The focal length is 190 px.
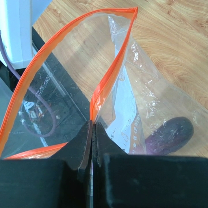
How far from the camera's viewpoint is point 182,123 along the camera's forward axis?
0.339 meters

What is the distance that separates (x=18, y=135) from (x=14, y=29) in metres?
0.306

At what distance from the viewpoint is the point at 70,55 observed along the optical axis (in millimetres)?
493

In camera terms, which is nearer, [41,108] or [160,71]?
[160,71]

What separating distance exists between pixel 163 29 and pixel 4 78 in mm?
348

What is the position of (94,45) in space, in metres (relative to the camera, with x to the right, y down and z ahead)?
(-0.024, -0.146, 0.465)

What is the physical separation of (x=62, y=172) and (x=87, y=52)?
460 millimetres

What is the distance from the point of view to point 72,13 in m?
0.519

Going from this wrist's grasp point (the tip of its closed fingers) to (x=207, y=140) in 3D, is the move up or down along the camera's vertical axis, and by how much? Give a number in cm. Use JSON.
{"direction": "down", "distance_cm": 4.6}

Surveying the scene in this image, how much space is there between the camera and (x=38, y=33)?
57.2cm

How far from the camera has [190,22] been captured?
0.372 m

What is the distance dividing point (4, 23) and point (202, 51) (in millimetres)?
356

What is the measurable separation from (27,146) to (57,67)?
9.05 inches

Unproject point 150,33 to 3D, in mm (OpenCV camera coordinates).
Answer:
(98, -150, 405)

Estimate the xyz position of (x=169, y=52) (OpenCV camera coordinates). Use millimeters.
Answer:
(131, -104, 380)

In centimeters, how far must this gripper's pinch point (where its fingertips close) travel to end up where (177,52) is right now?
29.5

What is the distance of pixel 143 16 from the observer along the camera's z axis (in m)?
0.420

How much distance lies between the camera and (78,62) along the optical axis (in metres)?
0.476

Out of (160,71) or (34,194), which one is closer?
(34,194)

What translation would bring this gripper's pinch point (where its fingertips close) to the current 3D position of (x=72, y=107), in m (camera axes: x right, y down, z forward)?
(-0.067, -0.007, 0.306)

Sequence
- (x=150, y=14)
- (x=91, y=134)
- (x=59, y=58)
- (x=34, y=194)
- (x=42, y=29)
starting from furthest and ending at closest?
(x=42, y=29) → (x=59, y=58) → (x=150, y=14) → (x=91, y=134) → (x=34, y=194)

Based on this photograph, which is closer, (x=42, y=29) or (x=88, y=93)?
(x=88, y=93)

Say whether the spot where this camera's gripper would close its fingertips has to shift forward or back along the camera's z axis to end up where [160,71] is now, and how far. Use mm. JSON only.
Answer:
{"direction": "forward", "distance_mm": 230}

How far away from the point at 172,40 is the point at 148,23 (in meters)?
0.068

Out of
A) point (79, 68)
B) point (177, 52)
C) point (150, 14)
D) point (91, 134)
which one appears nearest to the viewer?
point (91, 134)

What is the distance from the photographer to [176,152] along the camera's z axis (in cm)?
33.5

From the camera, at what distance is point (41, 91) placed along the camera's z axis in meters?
0.475
